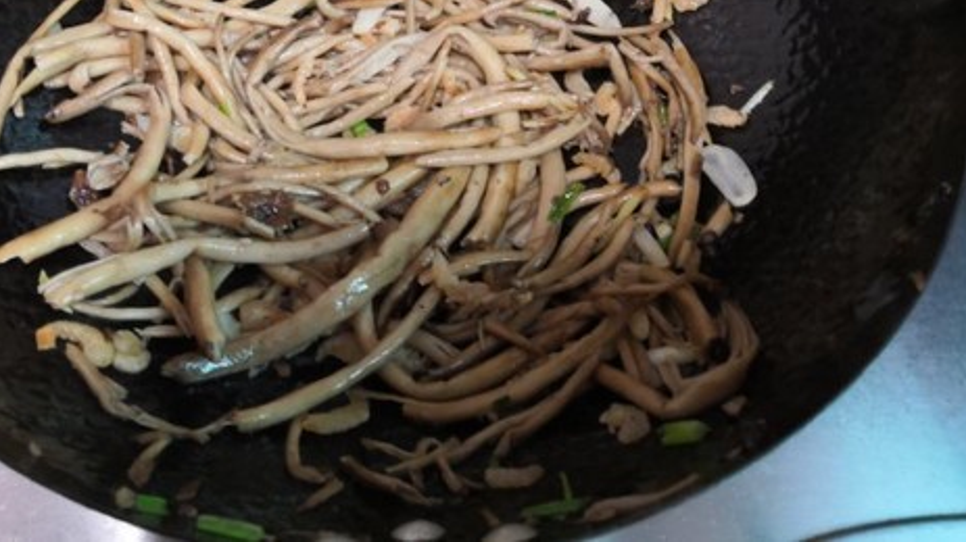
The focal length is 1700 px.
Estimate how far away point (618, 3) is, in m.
0.50
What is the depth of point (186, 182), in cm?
46.5
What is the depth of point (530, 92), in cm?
47.7
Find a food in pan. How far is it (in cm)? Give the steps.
Location: (389, 176)
Opposite edges: (1, 94), (714, 238)
Span in the image = √((714 - 1)² + (238 - 94)²) = 727 px
True span ≈ 20.0 cm
Distance = focal length · true span / span in the image = 1700 · 20.0 / 727 = 46.8 cm
